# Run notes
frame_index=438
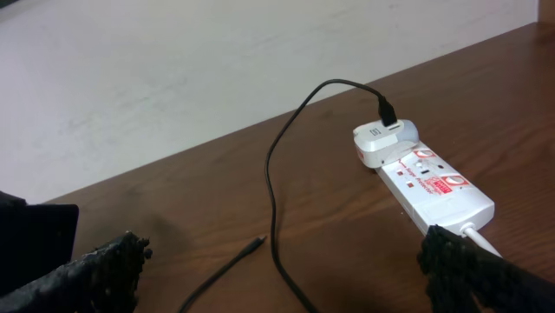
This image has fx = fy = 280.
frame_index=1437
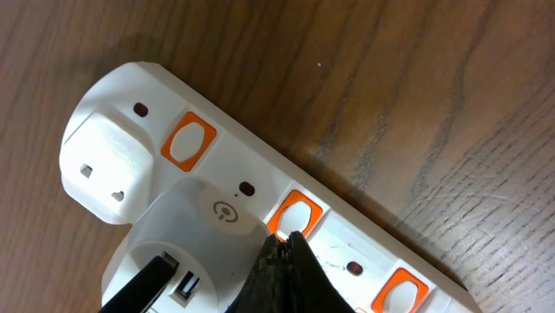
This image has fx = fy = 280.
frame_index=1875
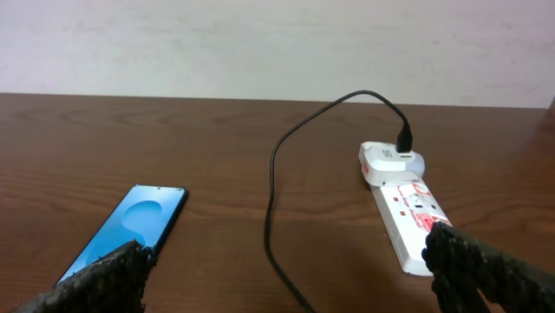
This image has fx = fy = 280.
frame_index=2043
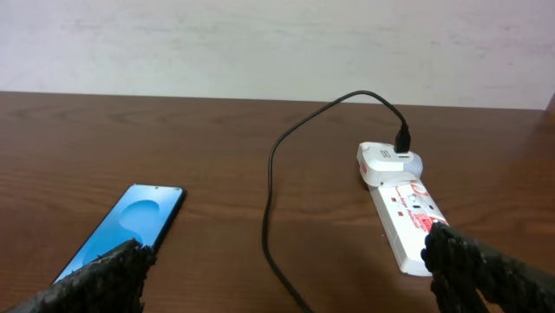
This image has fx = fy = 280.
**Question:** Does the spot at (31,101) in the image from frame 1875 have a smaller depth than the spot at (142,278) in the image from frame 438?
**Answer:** no

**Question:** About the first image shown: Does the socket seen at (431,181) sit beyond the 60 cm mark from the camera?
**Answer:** no

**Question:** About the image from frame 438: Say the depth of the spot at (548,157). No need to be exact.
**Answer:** 28 cm

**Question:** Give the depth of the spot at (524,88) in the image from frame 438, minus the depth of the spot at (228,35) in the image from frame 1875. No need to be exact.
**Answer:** -14 cm

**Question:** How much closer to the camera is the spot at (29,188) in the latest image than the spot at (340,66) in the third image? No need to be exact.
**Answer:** 19 cm

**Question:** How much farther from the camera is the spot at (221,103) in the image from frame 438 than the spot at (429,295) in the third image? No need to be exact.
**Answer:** 35 cm

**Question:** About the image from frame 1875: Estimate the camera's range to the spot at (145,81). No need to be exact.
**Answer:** 59 cm

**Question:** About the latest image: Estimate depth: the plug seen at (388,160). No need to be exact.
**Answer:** 34 cm

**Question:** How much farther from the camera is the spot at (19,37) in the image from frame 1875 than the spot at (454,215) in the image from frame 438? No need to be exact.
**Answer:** 31 cm

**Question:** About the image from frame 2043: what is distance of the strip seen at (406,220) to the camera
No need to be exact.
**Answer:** 30 cm

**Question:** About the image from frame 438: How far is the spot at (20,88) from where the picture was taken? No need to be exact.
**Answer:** 55 cm

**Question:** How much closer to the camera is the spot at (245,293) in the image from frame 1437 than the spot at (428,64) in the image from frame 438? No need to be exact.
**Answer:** 50 cm

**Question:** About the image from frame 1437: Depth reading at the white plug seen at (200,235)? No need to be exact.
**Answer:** 9 cm

